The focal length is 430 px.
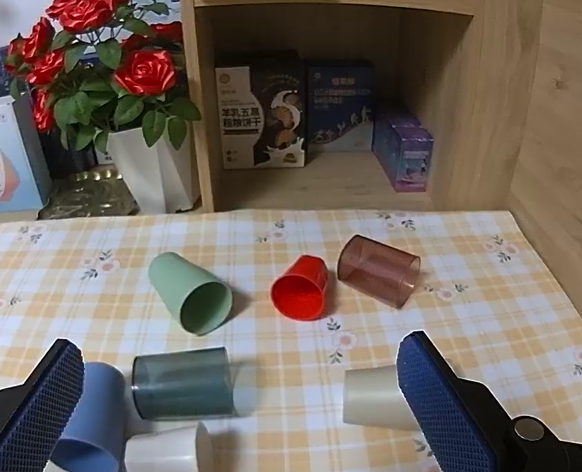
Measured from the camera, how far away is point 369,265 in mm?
528

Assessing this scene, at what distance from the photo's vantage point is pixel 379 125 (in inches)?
35.88

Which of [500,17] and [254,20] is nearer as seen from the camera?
[500,17]

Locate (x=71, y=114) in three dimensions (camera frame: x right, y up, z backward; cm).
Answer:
(-29.2, 16.5, -50.8)

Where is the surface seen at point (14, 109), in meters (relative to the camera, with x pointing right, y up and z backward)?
(-0.507, 0.239, -0.652)

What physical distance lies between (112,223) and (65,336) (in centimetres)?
26.1

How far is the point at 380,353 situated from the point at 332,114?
0.59 metres

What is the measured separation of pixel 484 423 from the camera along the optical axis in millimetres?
77

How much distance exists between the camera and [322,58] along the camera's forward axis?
2.980ft

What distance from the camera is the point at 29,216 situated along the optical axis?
75.4cm

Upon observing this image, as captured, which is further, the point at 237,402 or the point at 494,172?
the point at 494,172

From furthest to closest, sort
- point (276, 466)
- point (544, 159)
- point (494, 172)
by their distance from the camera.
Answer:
point (494, 172) > point (544, 159) > point (276, 466)

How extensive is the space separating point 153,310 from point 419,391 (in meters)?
0.48

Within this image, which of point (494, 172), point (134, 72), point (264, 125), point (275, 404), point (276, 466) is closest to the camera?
point (276, 466)

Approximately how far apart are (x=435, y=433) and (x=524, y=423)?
0.02m

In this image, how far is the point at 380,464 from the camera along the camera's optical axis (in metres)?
0.37

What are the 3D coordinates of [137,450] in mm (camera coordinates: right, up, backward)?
(-125, -183, -315)

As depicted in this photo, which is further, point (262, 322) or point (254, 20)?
point (254, 20)

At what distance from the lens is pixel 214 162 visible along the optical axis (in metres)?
0.72

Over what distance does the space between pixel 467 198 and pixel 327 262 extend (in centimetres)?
31.0

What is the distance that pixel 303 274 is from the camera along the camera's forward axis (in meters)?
0.50

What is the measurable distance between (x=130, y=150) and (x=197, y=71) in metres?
0.18

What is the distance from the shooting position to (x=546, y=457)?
0.07m
